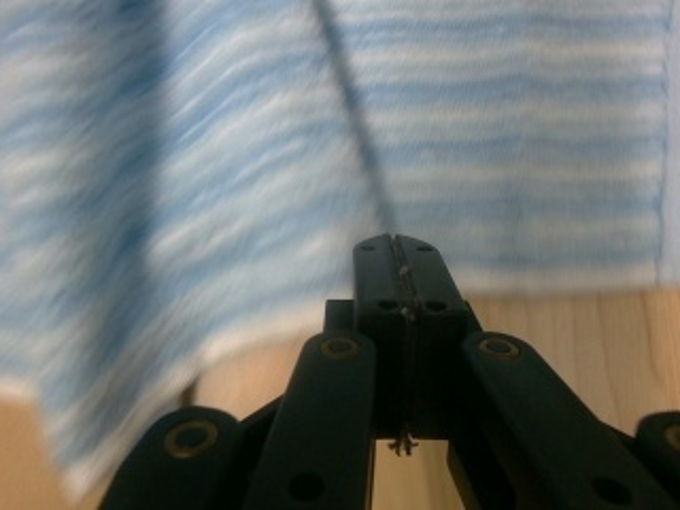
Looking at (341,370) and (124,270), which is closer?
(341,370)

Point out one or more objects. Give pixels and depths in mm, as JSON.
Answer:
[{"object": "towel", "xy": [491, 139], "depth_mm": 153}]

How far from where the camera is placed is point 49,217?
0.511 ft

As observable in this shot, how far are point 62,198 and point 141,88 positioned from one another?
0.046 metres

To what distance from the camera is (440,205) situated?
155 millimetres

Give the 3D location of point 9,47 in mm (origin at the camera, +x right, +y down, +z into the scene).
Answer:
(-108, -68, 151)

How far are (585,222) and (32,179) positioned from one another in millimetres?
187

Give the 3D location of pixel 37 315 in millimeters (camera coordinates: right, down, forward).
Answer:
(-104, 21, 159)

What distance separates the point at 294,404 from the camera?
6.0cm

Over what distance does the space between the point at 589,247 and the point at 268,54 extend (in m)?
0.126

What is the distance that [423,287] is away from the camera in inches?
3.33

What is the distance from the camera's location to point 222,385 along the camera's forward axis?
162 millimetres

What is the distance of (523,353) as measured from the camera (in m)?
0.070

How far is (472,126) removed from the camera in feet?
0.502

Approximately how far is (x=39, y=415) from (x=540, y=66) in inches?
8.25

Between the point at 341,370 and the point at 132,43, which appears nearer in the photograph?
the point at 341,370

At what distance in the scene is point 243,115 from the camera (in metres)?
0.153
